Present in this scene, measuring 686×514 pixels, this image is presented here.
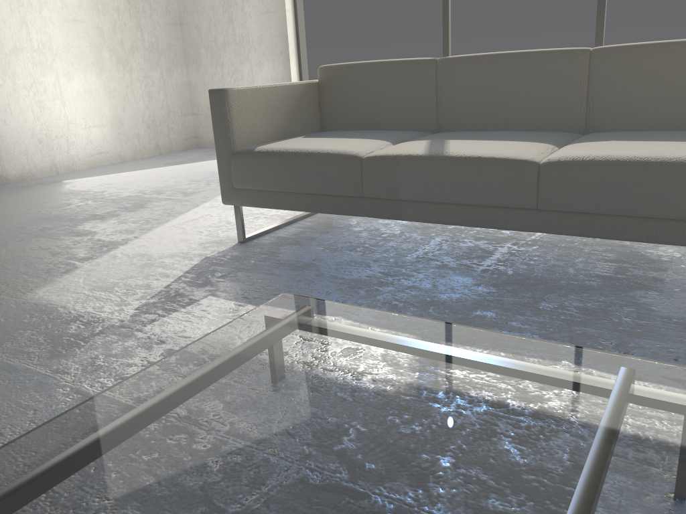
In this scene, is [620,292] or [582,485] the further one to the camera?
[620,292]

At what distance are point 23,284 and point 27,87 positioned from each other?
9.23 ft

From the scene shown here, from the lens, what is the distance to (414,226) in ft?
7.99

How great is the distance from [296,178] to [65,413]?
1.35 meters

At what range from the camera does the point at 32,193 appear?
12.3 ft

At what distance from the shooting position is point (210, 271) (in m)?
2.03

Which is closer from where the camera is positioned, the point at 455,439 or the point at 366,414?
the point at 455,439

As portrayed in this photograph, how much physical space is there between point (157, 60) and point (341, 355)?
4853mm

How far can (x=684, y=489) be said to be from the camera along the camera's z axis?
24.7 inches

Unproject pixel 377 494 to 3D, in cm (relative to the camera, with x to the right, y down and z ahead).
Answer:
(4, 26, 65)

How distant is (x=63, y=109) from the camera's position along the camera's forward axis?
4475mm

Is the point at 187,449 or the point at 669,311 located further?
the point at 669,311

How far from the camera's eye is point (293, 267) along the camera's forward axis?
2022 millimetres

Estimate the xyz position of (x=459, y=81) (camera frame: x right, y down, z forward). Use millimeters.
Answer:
(450, -674, 2287)

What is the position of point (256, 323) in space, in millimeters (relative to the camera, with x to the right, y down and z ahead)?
(-161, 125, 1111)

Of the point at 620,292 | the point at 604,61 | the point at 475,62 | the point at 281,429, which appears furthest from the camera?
the point at 475,62

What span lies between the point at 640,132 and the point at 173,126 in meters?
4.34

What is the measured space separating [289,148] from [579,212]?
3.26ft

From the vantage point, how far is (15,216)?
310 cm

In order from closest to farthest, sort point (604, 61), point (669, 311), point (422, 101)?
point (669, 311) < point (604, 61) < point (422, 101)

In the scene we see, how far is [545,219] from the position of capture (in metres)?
1.67

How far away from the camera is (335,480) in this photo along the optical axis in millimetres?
675

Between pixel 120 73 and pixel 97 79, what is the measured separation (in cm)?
23
